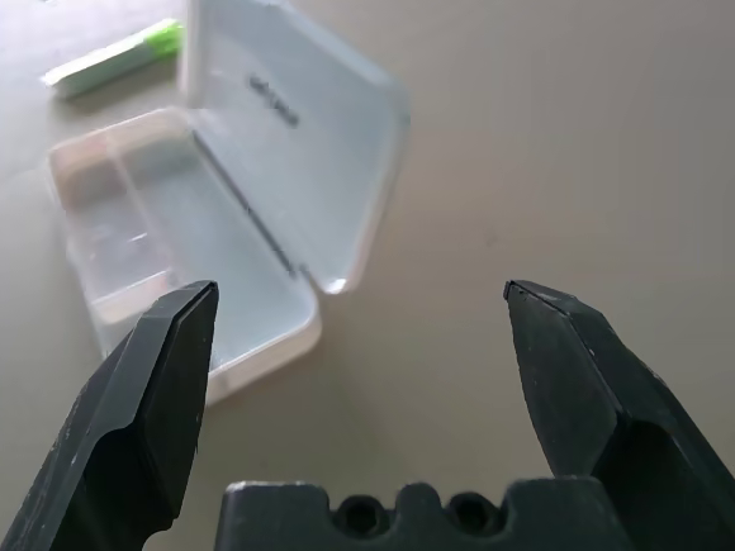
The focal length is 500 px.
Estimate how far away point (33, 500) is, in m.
0.067
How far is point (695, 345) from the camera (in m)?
0.192
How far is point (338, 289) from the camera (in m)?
0.199
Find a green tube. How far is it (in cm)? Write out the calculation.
Location: (115, 60)
Edge pixels: (109, 46), (122, 76)
Apparent span = sqrt((122 - 109)^2 + (76 - 46)^2) = 33 px
Real span ≈ 2.5 cm
Depth = focal length * real span / apparent span = 500 * 2.5 / 33 = 37.9 cm
